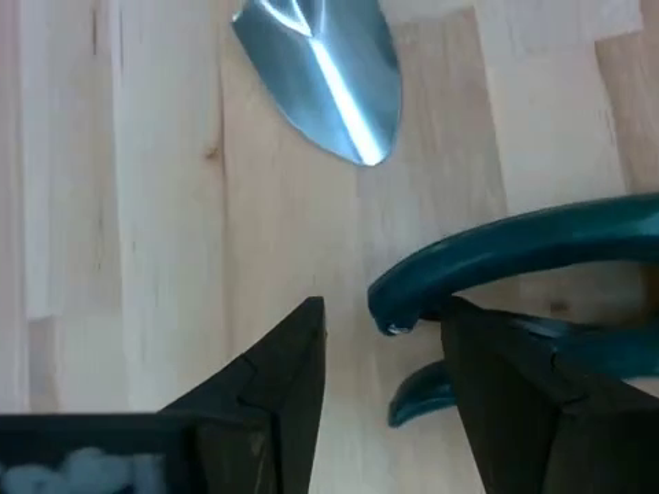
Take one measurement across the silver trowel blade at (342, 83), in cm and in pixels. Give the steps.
Actual size ≈ 4.5 cm
Edges: (264, 83), (400, 83)
Size in pixels = 400 - 264 = 136 px
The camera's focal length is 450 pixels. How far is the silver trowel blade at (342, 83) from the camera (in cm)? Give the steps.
Depth = focal length × actual size / size in pixels = 450 × 4.5 / 136 = 14.9 cm
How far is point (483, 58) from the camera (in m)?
0.14
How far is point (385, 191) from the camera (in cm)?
14.5
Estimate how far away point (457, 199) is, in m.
0.14
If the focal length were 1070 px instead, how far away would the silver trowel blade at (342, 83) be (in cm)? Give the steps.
Depth = focal length × actual size / size in pixels = 1070 × 4.5 / 136 = 35.4 cm
